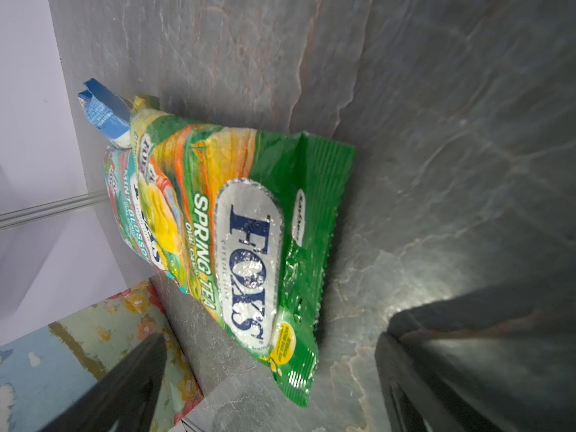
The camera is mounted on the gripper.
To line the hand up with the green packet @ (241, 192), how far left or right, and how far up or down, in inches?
0.5 to the left / 1.9 up
